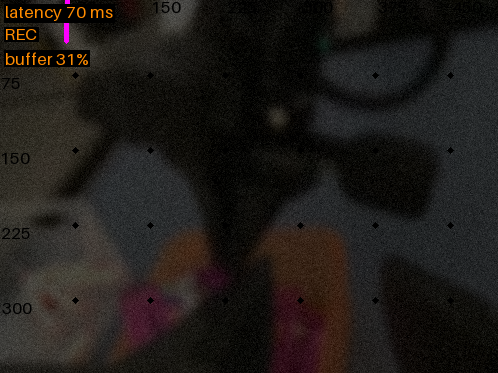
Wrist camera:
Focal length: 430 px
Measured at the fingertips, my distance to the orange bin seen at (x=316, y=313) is 7.6in.
